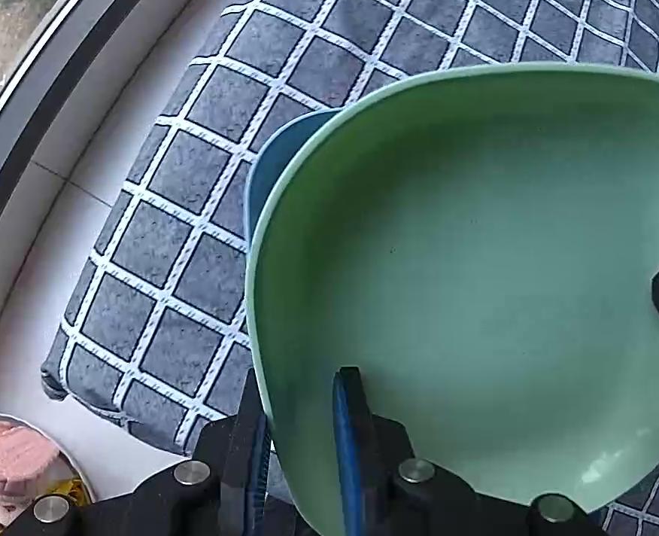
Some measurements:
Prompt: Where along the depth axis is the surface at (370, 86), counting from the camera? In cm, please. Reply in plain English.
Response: Depth: 24.3 centimeters.

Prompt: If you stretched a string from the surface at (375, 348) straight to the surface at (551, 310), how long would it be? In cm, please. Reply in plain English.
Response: It comes to 5.4 centimeters.

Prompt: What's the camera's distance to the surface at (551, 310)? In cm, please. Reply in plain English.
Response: Depth: 12.6 centimeters.

